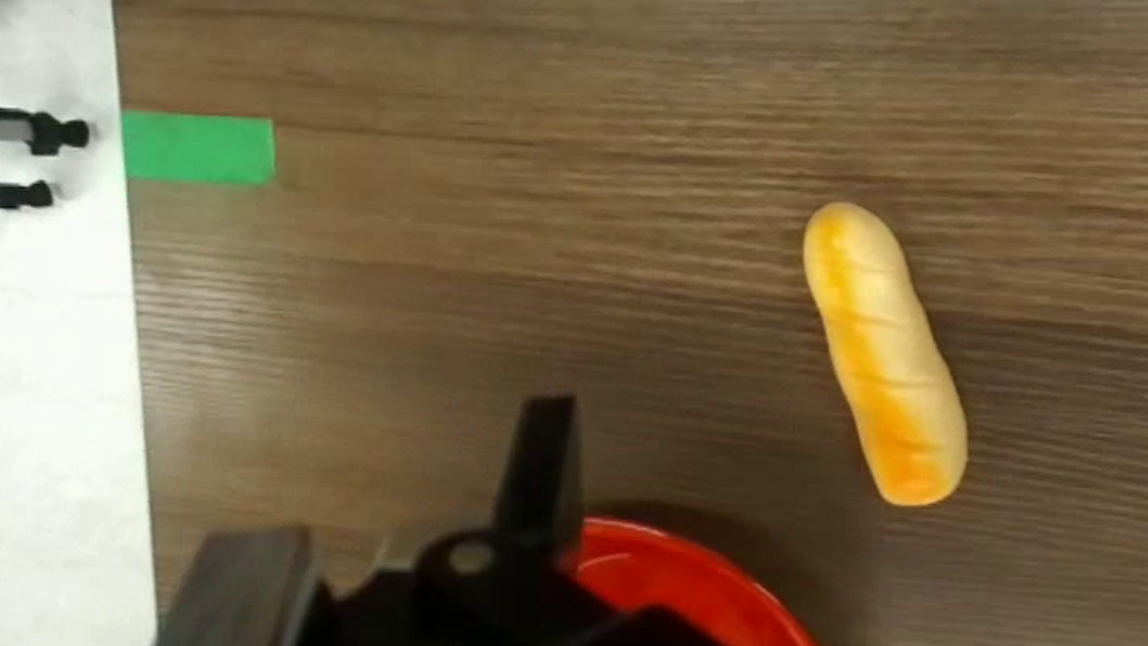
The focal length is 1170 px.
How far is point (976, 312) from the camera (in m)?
0.380
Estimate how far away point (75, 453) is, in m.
1.254
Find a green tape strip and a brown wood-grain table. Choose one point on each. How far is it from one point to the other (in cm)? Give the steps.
Green tape strip: at (199, 147), depth ≈ 41.7 cm
Brown wood-grain table: at (438, 261), depth ≈ 41.3 cm
Gap in the image plane ≈ 9.5 cm
Depth gap = 41.7 − 41.3 = 0.4 cm
Total distance = √(gap in the image plane² + depth gap²) = √(9.5² + 0.4²) = 9.5 cm
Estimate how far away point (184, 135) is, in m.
0.416
